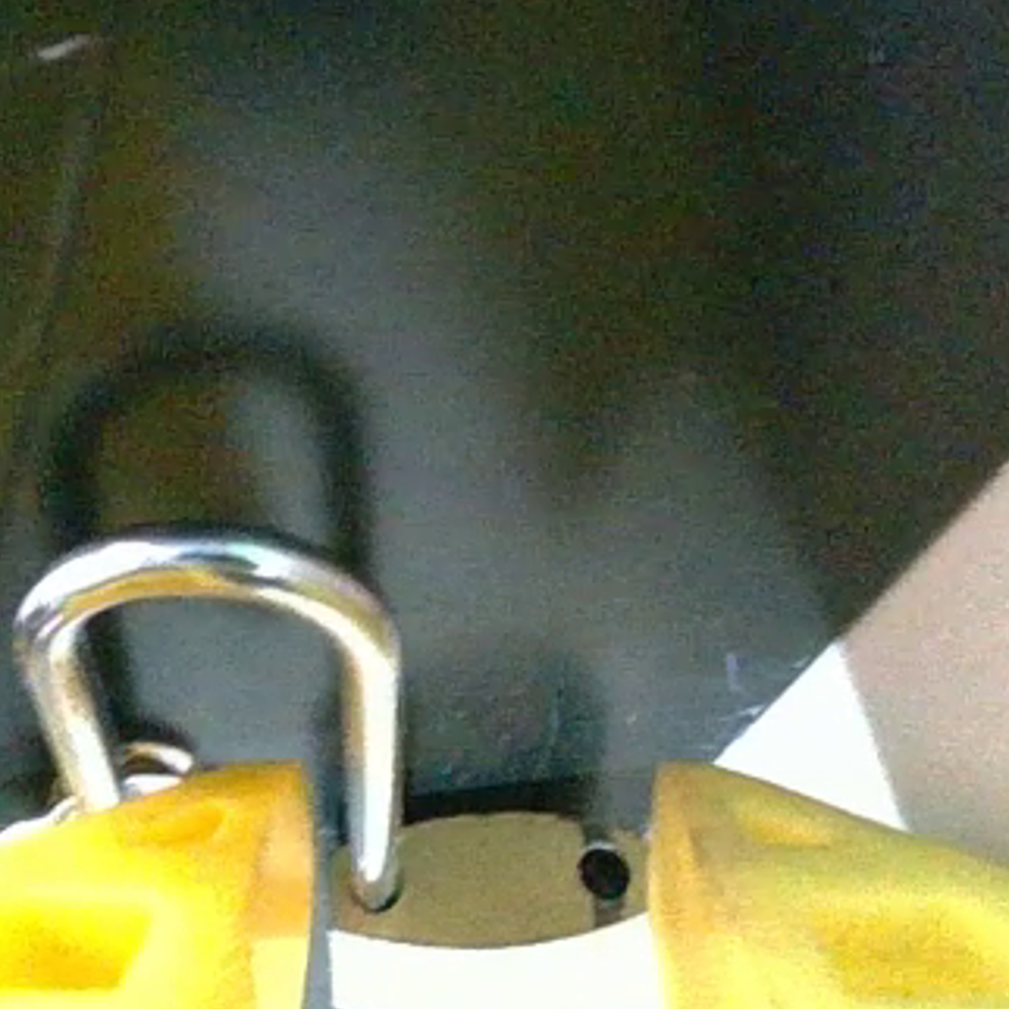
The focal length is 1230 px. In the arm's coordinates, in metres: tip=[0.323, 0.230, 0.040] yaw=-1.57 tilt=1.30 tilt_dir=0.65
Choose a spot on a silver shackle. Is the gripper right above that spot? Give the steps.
Silver shackle: pixel (158, 562)
Where the gripper would land: (487, 823)
Gap right in the picture: about 0.015 m, ignoring height (the point only appears left of the landing spot because of the viewpoint)
Gap up in the picture: about 0.013 m
Picture right, in the arm's axes = (cos(yaw), sin(yaw)) = (cos(-1.57), sin(-1.57)) = (0.001, -1.000)
Picture up, in the arm's axes = (-sin(yaw), cos(yaw)) = (1.000, 0.001)
Move = gap right * picture right + gap up * picture up = 0.015 * (0.001, -1.000) + 0.013 * (1.000, 0.001) = (0.013, -0.015) m
Target = tip + move = (0.323, 0.230) + (0.013, -0.015) = (0.336, 0.215) m
Length of the move = sqrt(0.013^2 + (-0.015)^2) = 0.01985 m
Lined up (within 0.02 m)? 0.01985 < 0.02, so yes
